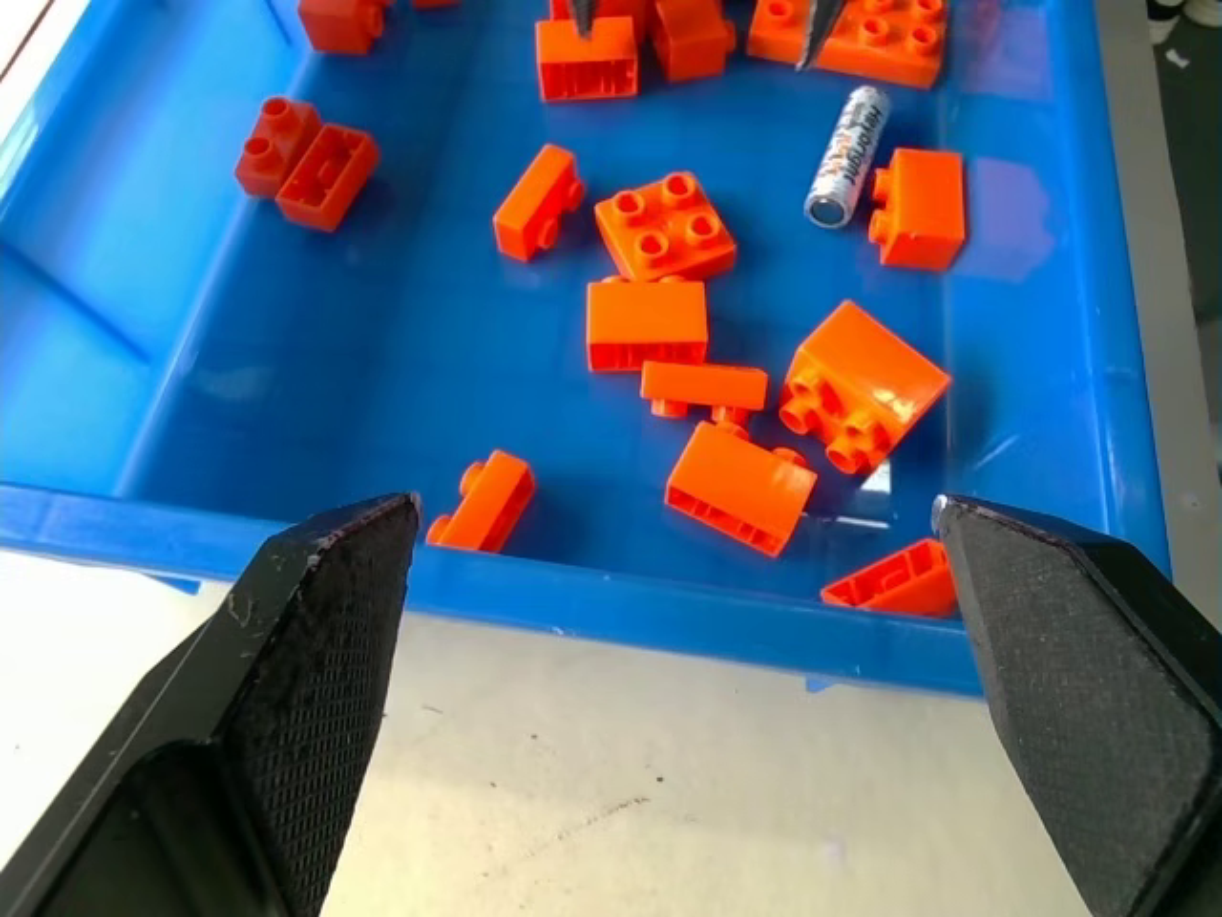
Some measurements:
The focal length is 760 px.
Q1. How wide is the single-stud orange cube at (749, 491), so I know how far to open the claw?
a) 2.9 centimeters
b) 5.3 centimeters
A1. a)

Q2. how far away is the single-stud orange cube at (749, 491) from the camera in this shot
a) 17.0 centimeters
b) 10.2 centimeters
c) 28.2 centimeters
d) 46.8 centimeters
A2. a)

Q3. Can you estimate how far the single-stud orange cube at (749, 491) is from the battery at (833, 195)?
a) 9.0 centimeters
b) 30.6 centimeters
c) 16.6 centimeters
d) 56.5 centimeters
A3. a)

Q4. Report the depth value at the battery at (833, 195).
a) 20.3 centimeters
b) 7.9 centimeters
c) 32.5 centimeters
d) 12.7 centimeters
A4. a)

